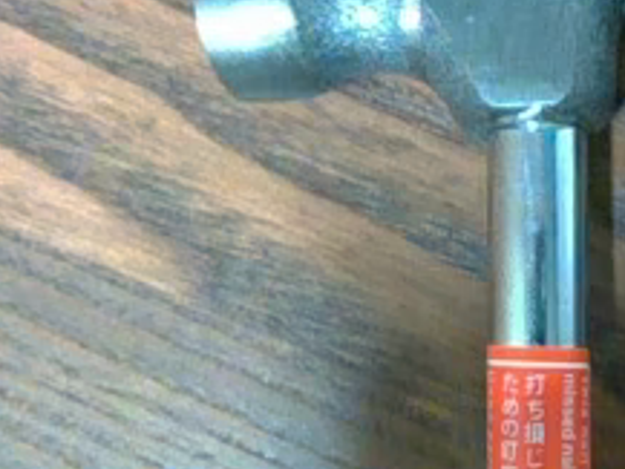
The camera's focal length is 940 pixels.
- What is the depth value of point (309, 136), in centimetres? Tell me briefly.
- The distance from the camera to point (309, 136) is 10.6 cm.
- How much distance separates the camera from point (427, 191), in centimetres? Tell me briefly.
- From where the picture was taken, point (427, 191) is about 10.1 cm away.
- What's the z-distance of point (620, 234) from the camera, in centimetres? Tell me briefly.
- The z-distance from the camera to point (620, 234) is 9.4 cm.
